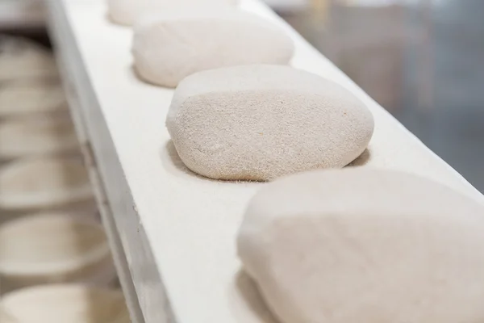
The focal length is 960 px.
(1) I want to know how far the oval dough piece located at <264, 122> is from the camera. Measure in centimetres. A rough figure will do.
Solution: 106 cm
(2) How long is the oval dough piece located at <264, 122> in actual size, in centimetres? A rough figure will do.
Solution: 23 cm
